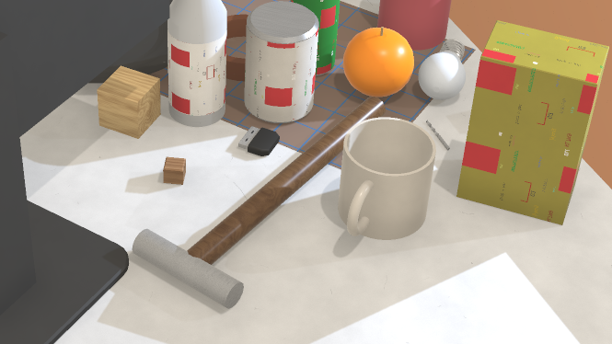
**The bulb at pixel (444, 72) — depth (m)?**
1.40

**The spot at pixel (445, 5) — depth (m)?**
1.48

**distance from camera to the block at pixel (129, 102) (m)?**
1.33

